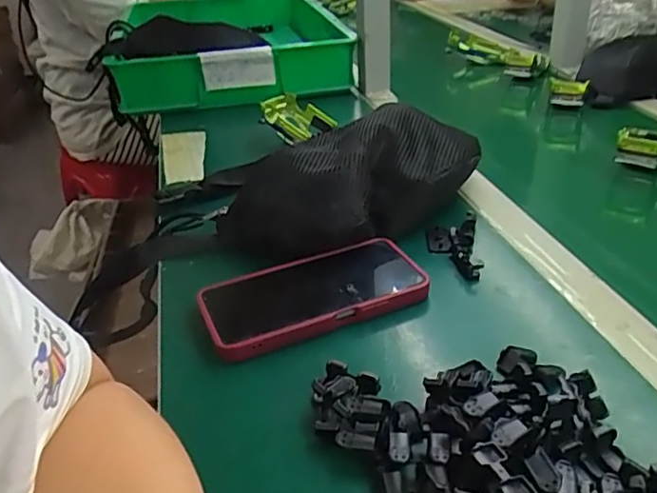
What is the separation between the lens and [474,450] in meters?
0.299

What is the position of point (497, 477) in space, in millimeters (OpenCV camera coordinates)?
(83, 112, 285)

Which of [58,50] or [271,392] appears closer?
[271,392]

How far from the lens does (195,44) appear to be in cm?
80.6

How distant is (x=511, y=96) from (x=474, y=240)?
19.89 inches

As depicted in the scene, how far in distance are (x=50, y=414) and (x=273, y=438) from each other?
0.422 feet

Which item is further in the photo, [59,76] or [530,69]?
[59,76]

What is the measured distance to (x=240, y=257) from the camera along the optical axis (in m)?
0.519

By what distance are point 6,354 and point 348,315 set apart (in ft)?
0.775

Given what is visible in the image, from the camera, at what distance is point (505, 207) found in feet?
1.912

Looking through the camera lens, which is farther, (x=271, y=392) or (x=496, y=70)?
(x=496, y=70)

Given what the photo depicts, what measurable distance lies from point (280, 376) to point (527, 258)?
0.233 m

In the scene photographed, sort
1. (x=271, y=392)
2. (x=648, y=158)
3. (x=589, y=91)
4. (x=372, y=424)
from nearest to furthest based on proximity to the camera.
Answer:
(x=372, y=424) → (x=271, y=392) → (x=648, y=158) → (x=589, y=91)

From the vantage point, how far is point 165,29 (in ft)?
2.789

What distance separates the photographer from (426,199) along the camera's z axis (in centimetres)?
52.2

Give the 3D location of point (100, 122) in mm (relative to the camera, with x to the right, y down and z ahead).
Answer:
(-518, -282, 1367)

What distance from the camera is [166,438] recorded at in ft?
1.006

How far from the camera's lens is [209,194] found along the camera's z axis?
616 millimetres

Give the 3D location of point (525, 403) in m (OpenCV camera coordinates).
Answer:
(0.116, 0.092, 0.342)

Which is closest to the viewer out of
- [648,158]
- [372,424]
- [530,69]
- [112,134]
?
[372,424]

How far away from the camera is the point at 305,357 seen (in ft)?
1.350

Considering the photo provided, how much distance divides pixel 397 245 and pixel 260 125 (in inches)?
12.99

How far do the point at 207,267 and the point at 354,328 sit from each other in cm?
15.1
